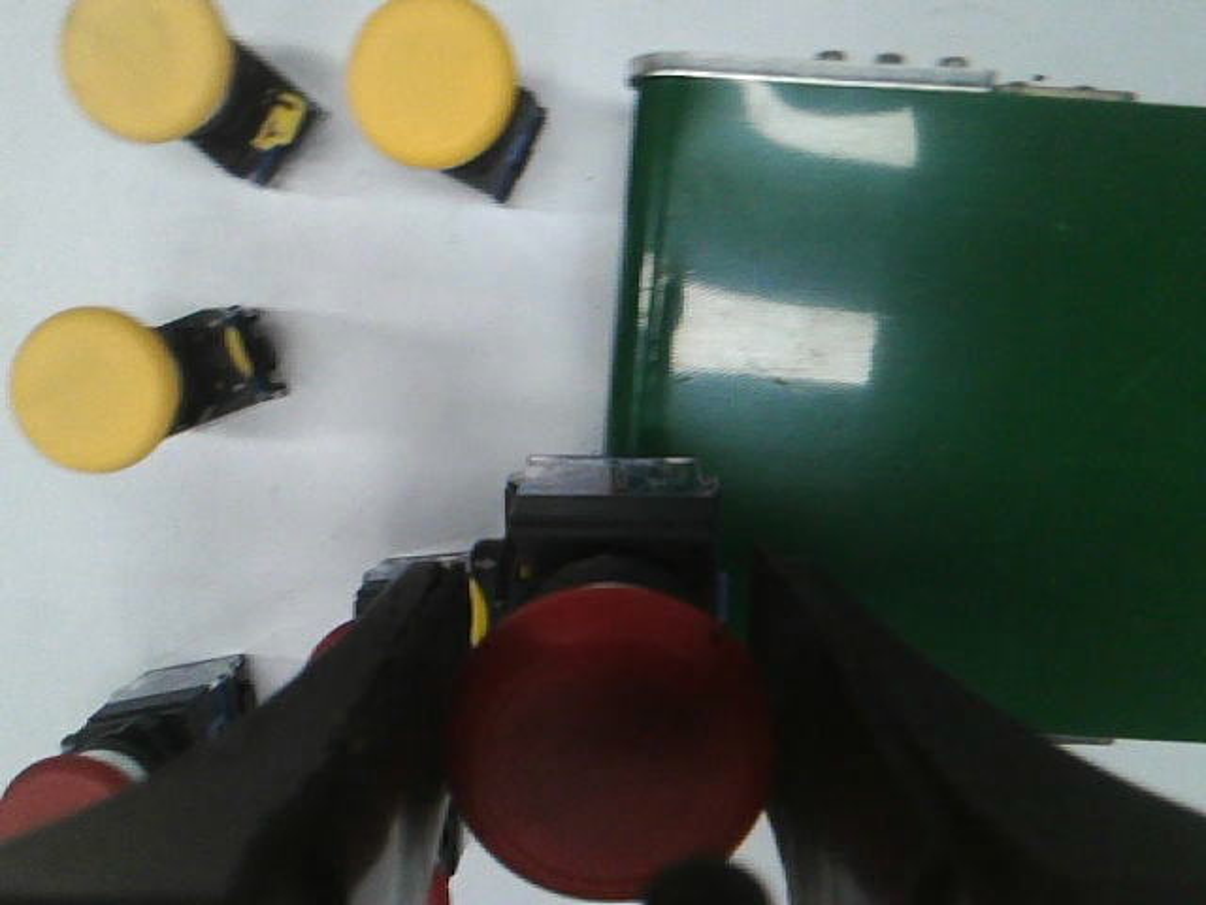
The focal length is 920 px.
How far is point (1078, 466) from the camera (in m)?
0.218
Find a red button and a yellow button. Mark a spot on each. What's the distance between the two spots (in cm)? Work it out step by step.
Red button: at (613, 736), depth ≈ 10.3 cm
Yellow button: at (434, 83), depth ≈ 20.6 cm
Difference across the image ≈ 11.5 cm
Depth difference = 20.6 - 10.3 = 10.3 cm
Straight-line distance = sqrt(difference across the image^2 + depth difference^2) = sqrt(11.5^2 + 10.3^2) = 15.4 cm
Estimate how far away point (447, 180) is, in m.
0.281
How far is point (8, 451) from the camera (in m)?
0.292
